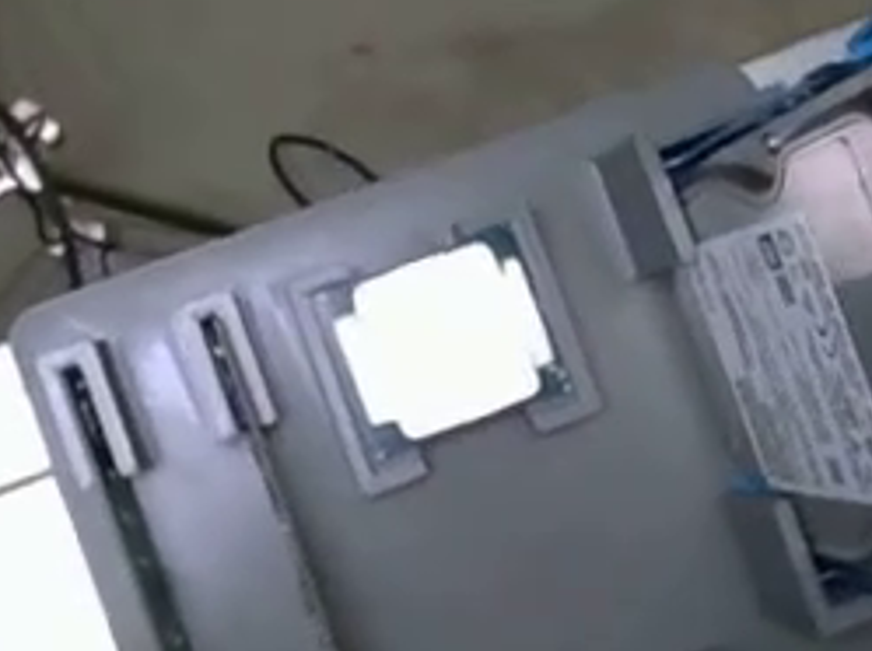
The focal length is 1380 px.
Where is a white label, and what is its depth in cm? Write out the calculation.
Pixel: (779, 327)
Endpoints: (744, 231), (841, 497)
Size in the image = √((841 - 744)² + (497 - 231)²) = 283 px
Actual size ≈ 6.0 cm
Distance = focal length · actual size / size in the image = 1380 · 6.0 / 283 = 29.3 cm
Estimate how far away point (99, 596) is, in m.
0.361
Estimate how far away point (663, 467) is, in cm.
35.9
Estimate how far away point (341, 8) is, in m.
1.237
